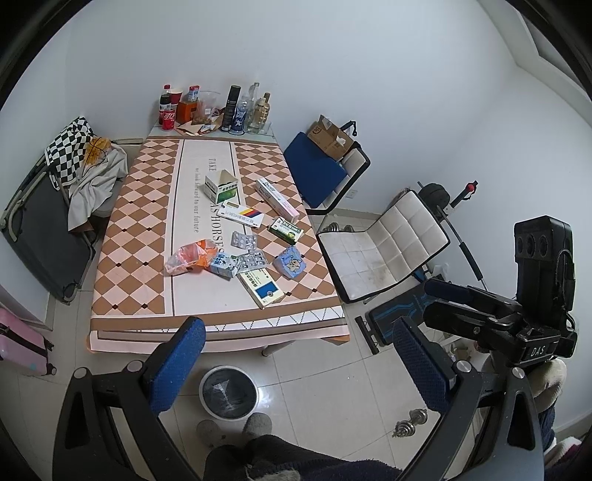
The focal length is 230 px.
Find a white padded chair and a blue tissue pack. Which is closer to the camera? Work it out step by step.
White padded chair: pixel (385, 248), depth ≈ 131.9 cm
Blue tissue pack: pixel (291, 262), depth ≈ 64.5 cm
Depths: 64.5 < 131.9
Closer: blue tissue pack
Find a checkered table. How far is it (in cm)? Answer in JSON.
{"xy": [126, 266], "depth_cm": 46.4}
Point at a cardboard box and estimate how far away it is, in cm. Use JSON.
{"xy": [330, 138], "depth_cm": 114.9}
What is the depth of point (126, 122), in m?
0.85
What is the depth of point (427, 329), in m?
1.72
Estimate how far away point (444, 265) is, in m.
1.87
